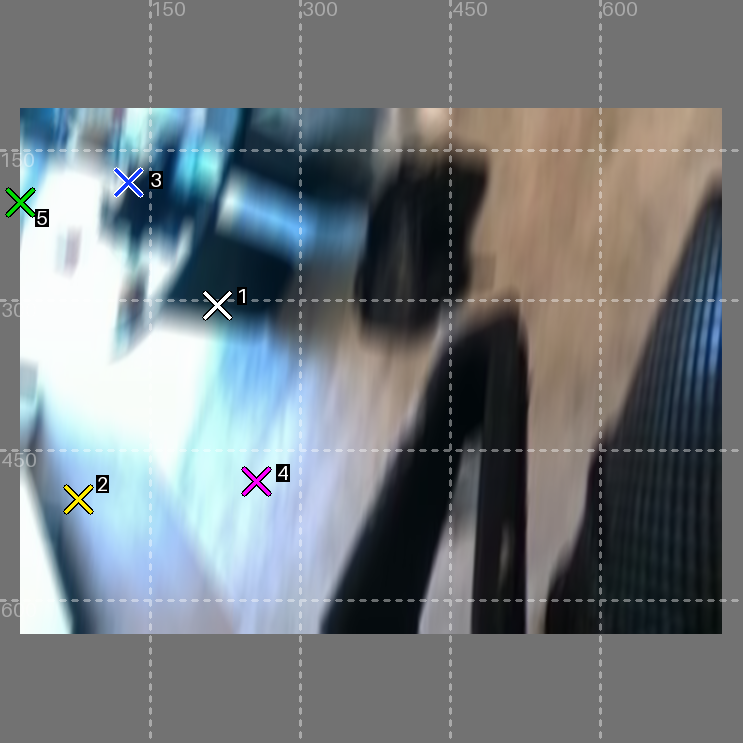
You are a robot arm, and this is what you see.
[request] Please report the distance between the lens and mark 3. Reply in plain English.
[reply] Maybe 2.64 m.
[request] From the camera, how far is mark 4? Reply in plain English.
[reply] The camera is 2.77 m from mark 4.
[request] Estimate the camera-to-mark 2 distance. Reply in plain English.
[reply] Maybe 3.85 m.
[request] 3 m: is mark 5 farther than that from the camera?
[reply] Yes
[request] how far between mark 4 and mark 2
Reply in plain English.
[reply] Roughly 1.28 m.
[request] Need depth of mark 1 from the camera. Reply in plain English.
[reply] It's about 2.86 m away.
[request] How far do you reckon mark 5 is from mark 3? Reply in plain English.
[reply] Around 2.22 m, point to point.
